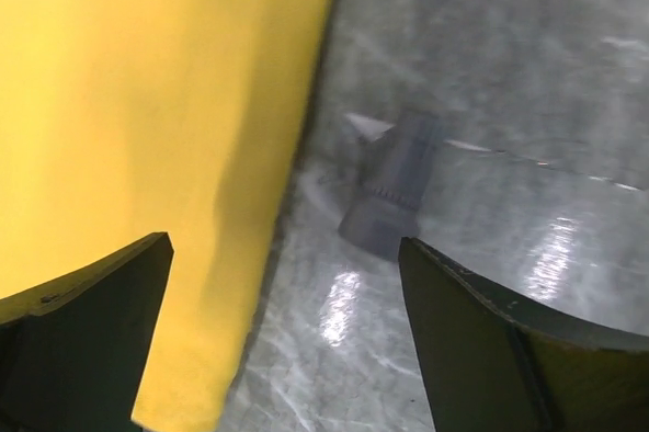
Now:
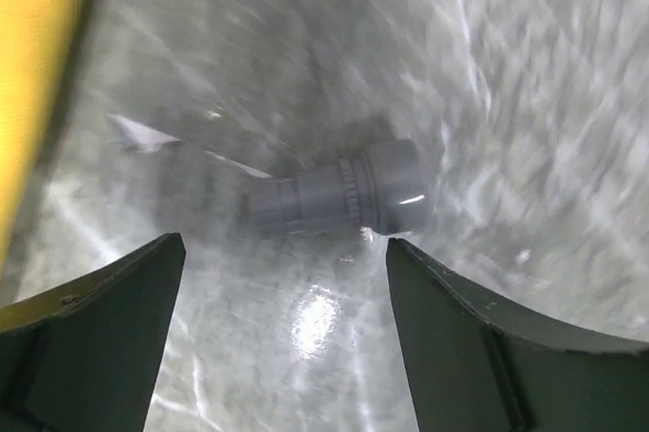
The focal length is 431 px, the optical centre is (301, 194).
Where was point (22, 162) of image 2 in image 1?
[290, 150]
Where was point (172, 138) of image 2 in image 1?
[393, 126]
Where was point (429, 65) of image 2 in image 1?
[631, 22]
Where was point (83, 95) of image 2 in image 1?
[323, 102]
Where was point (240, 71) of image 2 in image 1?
[446, 62]
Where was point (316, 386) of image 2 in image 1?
hidden
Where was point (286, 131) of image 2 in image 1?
[492, 106]
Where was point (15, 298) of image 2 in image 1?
[276, 270]
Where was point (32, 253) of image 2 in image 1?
[287, 232]
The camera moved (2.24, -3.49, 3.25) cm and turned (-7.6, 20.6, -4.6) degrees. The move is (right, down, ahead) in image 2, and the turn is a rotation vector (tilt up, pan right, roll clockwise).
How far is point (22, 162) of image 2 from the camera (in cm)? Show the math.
Match in image 1: (290, 150)
Lens distortion: small
Without the rotation = (290, 150) rotated by (7.6, -20.6, 4.6) degrees = (131, 77)
Disparity in x = 131 - 22 = 109 px
Pixels from centre = 131 - 301 = -170 px
Depth = (focal length · move right - pixels from centre · move ahead) / disparity = (431 · 2.24 - (-170) · 3.25) / 109 = (965.44 - (-552.5)) / 109 = 1517.94 / 109 = 13.9 cm
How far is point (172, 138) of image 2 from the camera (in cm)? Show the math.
Match in image 1: (393, 126)
Lens distortion: small
Without the rotation = (393, 126) rotated by (7.6, -20.6, 4.6) degrees = (244, 68)
Disparity in x = 244 - 172 = 72 px
Pixels from centre = 244 - 301 = -57 px
Depth = (focal length · move right - pixels from centre · move ahead) / disparity = (431 · 2.24 - (-57) · 3.25) / 72 = (965.44 - (-185.25)) / 72 = 1150.69 / 72 = 16.0 cm
